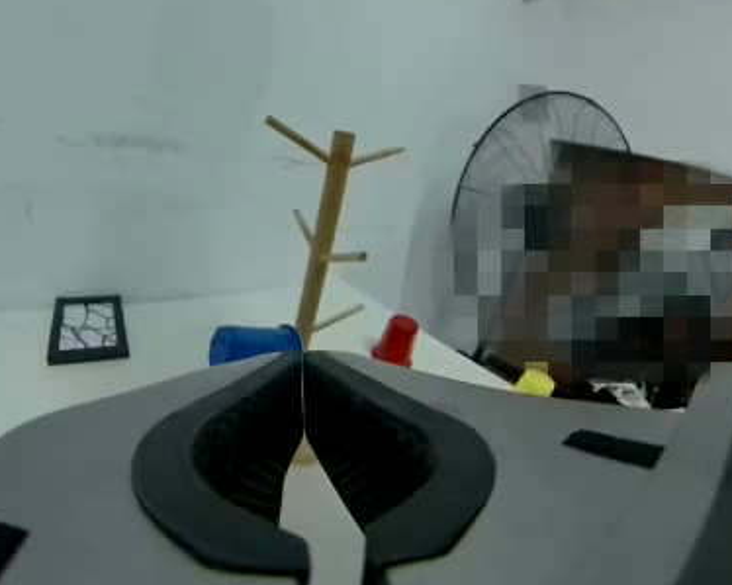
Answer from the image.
Along the camera's viewing axis, point (355,192) is 28.0 inches out.
Point (545,192) lies at roughly 37.1 inches from the camera.
With point (333,175) set to zero depth, point (83,184) sits at 1.5 inches.
Looking through the camera, point (261,292) is about 24.8 inches away.
The distance from point (545,192) to point (83,184) is 48.7 inches.
distance from point (216,124) to point (333,175) is roughly 12.3 inches
Point (196,49) has a depth from the camera of 12.1 inches.
Point (216,124) has a depth from the camera of 15.6 inches.
